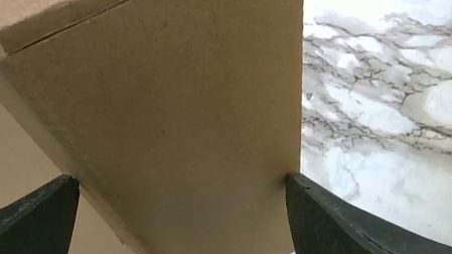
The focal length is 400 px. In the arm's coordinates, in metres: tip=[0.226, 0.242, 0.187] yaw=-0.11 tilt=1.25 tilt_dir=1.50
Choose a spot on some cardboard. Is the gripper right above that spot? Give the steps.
Cardboard: at (143, 54)
Spot straight below the gripper: (179, 184)
Error right in the picture: about 0.005 m, after correcting for the viewing angle (in raw pixels, the point is left of the landing spot)
Error up in the picture: about 0.011 m
Picture right, in the arm's axes = (cos(yaw), sin(yaw)) = (cos(-0.11), sin(-0.11)) = (0.994, -0.110)
Picture up, in the arm's axes = (-sin(yaw), cos(yaw)) = (0.110, 0.994)
Move = error right * picture right + error up * picture up = 0.005 * (0.994, -0.110) + 0.011 * (0.110, 0.994) = (0.006, 0.010) m
Goal = tip + move = (0.226, 0.242) + (0.006, 0.010) = (0.232, 0.252) m
Distance to move = sqrt(0.006^2 + 0.010^2) = 0.012 m
Lined up (within 0.02 m)? 0.012 < 0.02, so yes
